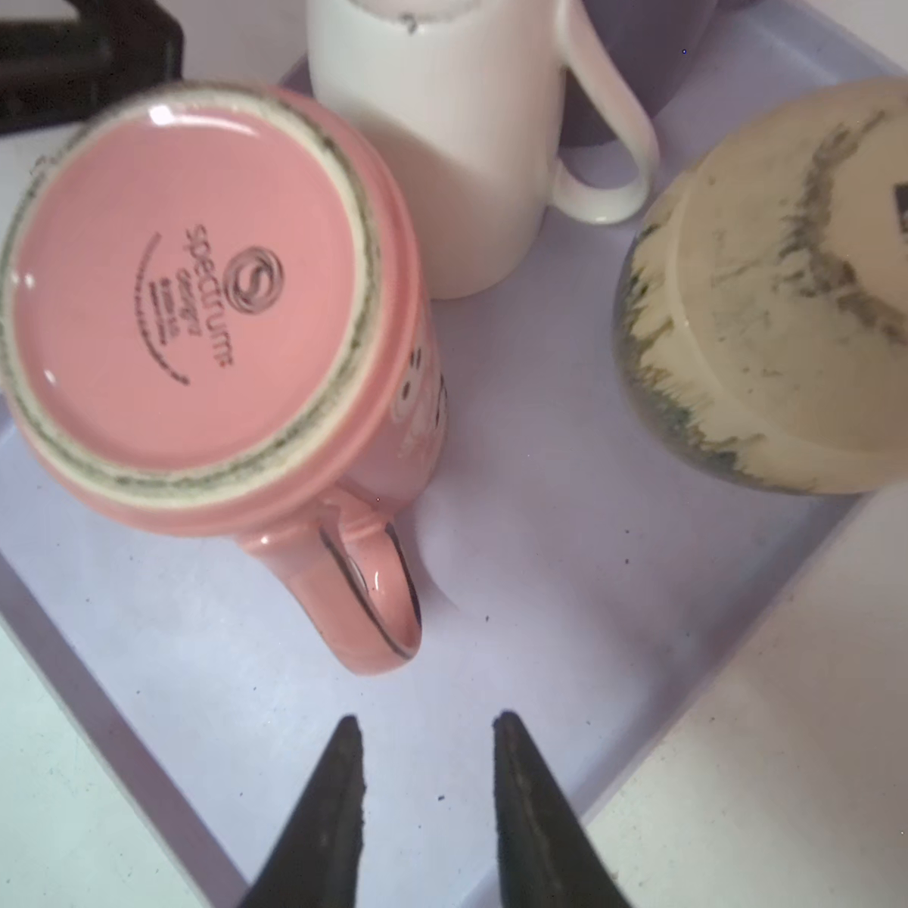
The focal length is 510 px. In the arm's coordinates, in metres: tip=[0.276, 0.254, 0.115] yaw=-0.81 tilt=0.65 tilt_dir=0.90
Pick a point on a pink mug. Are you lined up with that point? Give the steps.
Pink mug: pixel (219, 354)
Spot straight below the gripper: (442, 642)
Offset right in the picture ≈ -0.034 m
Offset up in the picture ≈ 0.067 m
Picture right, in the arm's axes = (cos(yaw), sin(yaw)) = (cos(-0.81), sin(-0.81)) = (0.689, -0.724)
Picture up, in the arm's axes = (-sin(yaw), cos(yaw)) = (0.724, 0.689)
Move = offset right × picture right + offset up × picture up = -0.034 × (0.689, -0.724) + 0.067 × (0.724, 0.689) = (0.025, 0.071) m
Goal = tip + move = (0.276, 0.254) + (0.025, 0.071) = (0.301, 0.325) m
Length of the move = √(0.025² + 0.071²) = 0.075 m
Lined up (within 0.02 m)? 0.075 ≥ 0.02, so no
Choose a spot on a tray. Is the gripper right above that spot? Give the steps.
Tray: pixel (597, 565)
Spot straight below the gripper: (442, 642)
Offset right in the picture ≈ 0.058 m
Offset up in the picture ≈ 0.026 m
Picture right, in the arm's axes = (cos(yaw), sin(yaw)) = (cos(-0.81), sin(-0.81)) = (0.689, -0.724)
Picture up, in the arm's axes = (-sin(yaw), cos(yaw)) = (0.724, 0.689)
Move = offset right × picture right + offset up × picture up = 0.058 × (0.689, -0.724) + 0.026 × (0.724, 0.689) = (0.059, -0.024) m
Goal = tip + move = (0.276, 0.254) + (0.059, -0.024) = (0.335, 0.230) m
Length of the move = √(0.059² + (-0.024)²) = 0.064 m
Lined up (within 0.02 m)? 0.064 ≥ 0.02, so no
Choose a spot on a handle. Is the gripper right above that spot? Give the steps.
Handle: pixel (597, 206)
Spot straight below the gripper: (442, 642)
Offset right in the picture ≈ 0.061 m
Offset up in the picture ≈ 0.149 m
Picture right, in the arm's axes = (cos(yaw), sin(yaw)) = (cos(-0.81), sin(-0.81)) = (0.689, -0.724)
Picture up, in the arm's axes = (-sin(yaw), cos(yaw)) = (0.724, 0.689)
Move = offset right × picture right + offset up × picture up = 0.061 × (0.689, -0.724) + 0.149 × (0.724, 0.689) = (0.150, 0.058) m
Goal = tip + move = (0.276, 0.254) + (0.150, 0.058) = (0.426, 0.312) m
Length of the move = √(0.150² + 0.058²) = 0.161 m
Lined up (within 0.02 m)? 0.161 ≥ 0.02, so no
